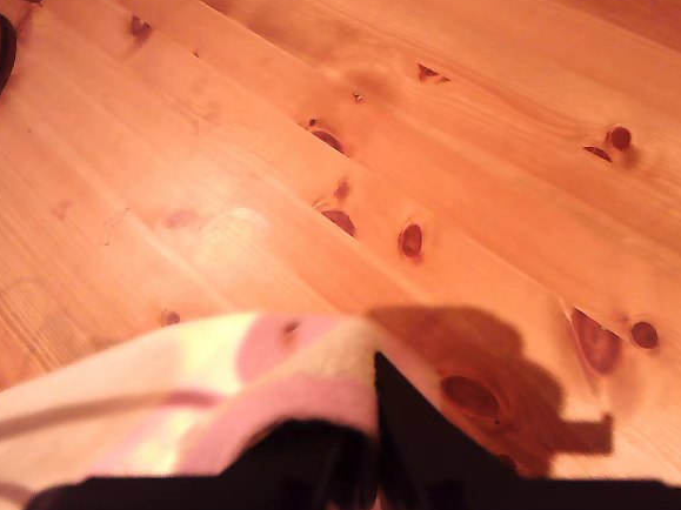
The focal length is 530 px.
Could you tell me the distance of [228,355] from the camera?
0.370 meters

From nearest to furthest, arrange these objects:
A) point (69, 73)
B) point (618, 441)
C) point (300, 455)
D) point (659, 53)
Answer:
point (300, 455)
point (618, 441)
point (659, 53)
point (69, 73)

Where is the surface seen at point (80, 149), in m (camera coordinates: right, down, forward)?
(-0.234, -0.095, 0.493)

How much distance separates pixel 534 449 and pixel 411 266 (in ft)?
0.439

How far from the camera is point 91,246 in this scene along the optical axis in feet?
1.478

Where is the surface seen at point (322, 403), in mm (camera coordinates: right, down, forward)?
(-3, 28, 101)

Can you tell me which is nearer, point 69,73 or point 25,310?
point 25,310

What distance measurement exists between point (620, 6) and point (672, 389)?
26.8 cm

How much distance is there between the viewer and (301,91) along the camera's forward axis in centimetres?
44.0

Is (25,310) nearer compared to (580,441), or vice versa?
(580,441)

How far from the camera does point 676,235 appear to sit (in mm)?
316

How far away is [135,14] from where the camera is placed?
0.533 m

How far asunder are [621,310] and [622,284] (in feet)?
0.052

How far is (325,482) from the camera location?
81 mm

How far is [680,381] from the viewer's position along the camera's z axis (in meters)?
0.291

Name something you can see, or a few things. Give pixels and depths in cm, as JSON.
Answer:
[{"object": "table boards", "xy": [467, 103], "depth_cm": 38.9}, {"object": "towel", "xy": [208, 386], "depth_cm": 36.1}]

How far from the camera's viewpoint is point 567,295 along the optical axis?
0.324 m

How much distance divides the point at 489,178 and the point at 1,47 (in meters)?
0.520
